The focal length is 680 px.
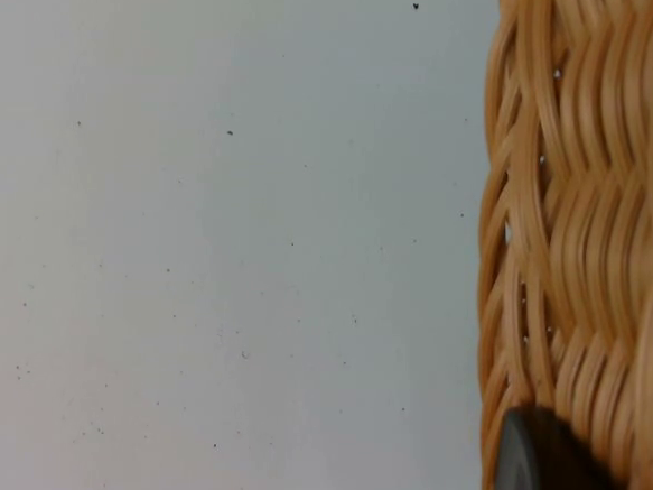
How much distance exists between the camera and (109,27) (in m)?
0.231

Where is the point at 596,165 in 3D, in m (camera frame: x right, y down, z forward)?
(0.038, -0.011, 0.099)

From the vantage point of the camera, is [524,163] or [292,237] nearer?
[524,163]

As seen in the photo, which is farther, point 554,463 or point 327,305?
point 327,305

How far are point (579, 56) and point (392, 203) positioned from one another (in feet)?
0.557

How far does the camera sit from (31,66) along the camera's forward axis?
224 mm

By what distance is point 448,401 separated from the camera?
0.284 metres

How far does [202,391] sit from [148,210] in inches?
2.68

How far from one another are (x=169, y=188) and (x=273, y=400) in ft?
0.288

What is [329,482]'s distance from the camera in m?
0.268

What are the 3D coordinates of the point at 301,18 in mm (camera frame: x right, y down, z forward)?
(-9, -83, 256)

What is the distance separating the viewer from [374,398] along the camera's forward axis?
0.273 metres

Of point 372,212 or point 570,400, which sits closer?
point 570,400

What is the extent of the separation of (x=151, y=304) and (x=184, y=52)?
8.8 centimetres

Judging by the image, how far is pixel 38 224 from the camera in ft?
0.745

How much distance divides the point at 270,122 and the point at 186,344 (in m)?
0.086

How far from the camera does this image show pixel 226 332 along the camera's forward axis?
0.824 feet

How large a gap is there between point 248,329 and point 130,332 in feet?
0.137

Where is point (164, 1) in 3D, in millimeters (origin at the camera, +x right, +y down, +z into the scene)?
(-55, -82, 236)

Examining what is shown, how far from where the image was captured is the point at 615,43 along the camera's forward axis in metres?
0.096

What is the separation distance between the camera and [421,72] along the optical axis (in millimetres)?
272
